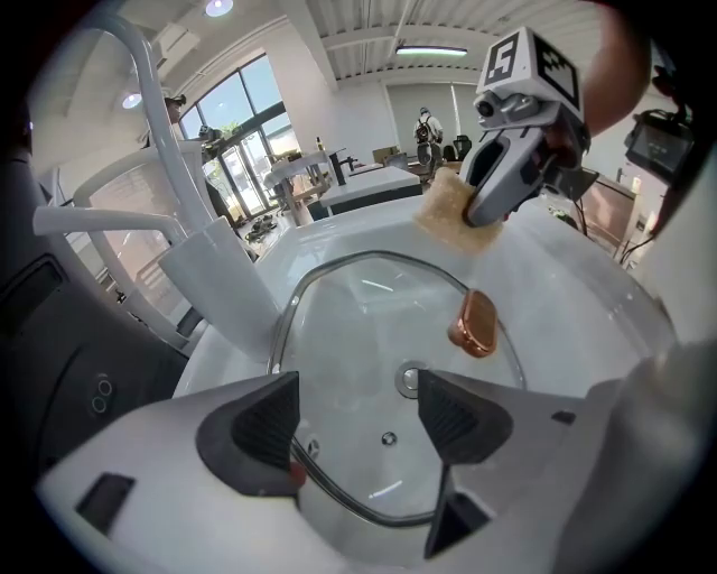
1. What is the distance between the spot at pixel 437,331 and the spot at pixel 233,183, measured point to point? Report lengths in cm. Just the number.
618.7
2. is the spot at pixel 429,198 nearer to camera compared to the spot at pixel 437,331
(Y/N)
Y
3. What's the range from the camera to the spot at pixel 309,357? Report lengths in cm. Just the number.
14.1
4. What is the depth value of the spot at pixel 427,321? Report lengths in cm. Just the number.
29.1
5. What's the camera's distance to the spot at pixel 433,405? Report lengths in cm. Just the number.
6.6
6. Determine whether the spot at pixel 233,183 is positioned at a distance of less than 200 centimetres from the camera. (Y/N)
N
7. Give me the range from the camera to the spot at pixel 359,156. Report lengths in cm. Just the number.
350.3
